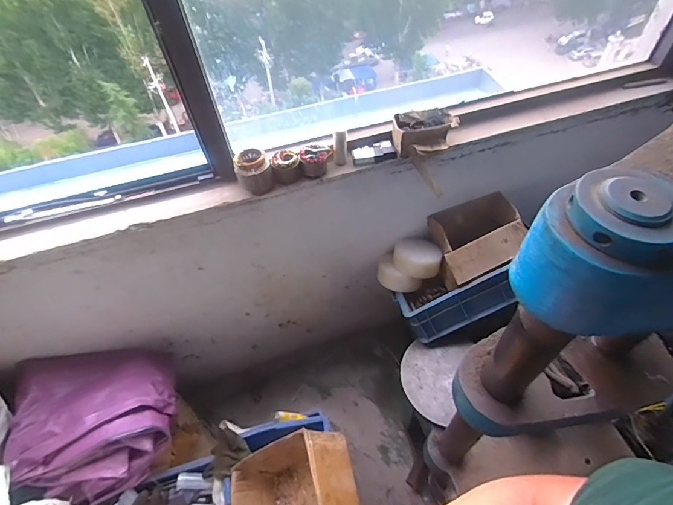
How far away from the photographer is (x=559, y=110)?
1089 millimetres

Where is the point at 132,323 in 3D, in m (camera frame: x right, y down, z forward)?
(-0.644, 0.217, 1.246)

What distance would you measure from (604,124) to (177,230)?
4.163ft

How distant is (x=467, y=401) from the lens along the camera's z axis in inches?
25.09

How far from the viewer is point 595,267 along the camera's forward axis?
30.3 centimetres

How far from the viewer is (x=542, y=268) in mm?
345

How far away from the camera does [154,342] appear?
4.411 feet

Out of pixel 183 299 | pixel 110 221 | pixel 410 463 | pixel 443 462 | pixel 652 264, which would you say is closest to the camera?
pixel 652 264

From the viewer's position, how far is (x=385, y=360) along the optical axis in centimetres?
165.1

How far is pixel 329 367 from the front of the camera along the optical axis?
1.65m

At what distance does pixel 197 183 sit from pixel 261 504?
856 mm

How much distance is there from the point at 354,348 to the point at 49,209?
1.19 metres

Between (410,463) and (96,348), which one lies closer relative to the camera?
(96,348)

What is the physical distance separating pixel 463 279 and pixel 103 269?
96.9 cm

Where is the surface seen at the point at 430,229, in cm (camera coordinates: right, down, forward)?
(30.8, -8.0, 125.4)

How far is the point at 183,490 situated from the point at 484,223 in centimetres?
115.7

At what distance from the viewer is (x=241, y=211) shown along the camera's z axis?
98.7cm

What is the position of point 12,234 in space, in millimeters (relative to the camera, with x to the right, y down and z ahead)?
(-752, -46, 901)

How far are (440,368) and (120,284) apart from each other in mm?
940

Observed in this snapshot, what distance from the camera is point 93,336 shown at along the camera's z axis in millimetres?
1230

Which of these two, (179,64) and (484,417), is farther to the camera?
(179,64)

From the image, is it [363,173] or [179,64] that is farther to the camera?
[363,173]

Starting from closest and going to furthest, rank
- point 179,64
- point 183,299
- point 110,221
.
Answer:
1. point 179,64
2. point 110,221
3. point 183,299
